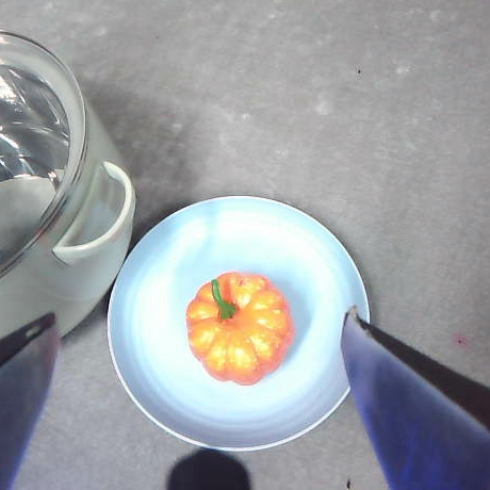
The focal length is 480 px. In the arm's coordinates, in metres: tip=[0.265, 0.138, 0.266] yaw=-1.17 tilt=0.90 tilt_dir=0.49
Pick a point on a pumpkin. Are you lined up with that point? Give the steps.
Pumpkin: at (239, 327)
Going straight down, the gripper lands at: (236, 438)
Offset right in the picture ≈ 0.005 m
Offset up in the picture ≈ 0.064 m
Picture right, in the arm's axes = (cos(yaw), sin(yaw)) = (cos(-1.17), sin(-1.17)) = (0.390, -0.921)
Picture up, in the arm's axes = (-sin(yaw), cos(yaw)) = (0.921, 0.390)
Move = offset right * picture right + offset up * picture up = 0.005 * (0.390, -0.921) + 0.064 * (0.921, 0.390) = (0.061, 0.020) m
Target = tip + move = (0.265, 0.138) + (0.061, 0.020) = (0.326, 0.158) m
Length of the move = sqrt(0.061^2 + 0.020^2) = 0.064 m
Lined up (within 0.02 m)? 0.064 >= 0.02, so no
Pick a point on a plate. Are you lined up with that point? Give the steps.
Plate: at (300, 257)
Going straight down, the gripper lands at: (236, 438)
Offset right in the picture ≈ 0.058 m
Offset up in the picture ≈ 0.139 m
Picture right, in the arm's axes = (cos(yaw), sin(yaw)) = (cos(-1.17), sin(-1.17)) = (0.390, -0.921)
Picture up, in the arm's axes = (-sin(yaw), cos(yaw)) = (0.921, 0.390)
Move = offset right * picture right + offset up * picture up = 0.058 * (0.390, -0.921) + 0.139 * (0.921, 0.390) = (0.151, 0.001) m
Target = tip + move = (0.265, 0.138) + (0.151, 0.001) = (0.416, 0.139) m
Length of the move = sqrt(0.151^2 + 0.001^2) = 0.151 m
Lined up (within 0.02 m)? 0.151 >= 0.02, so no
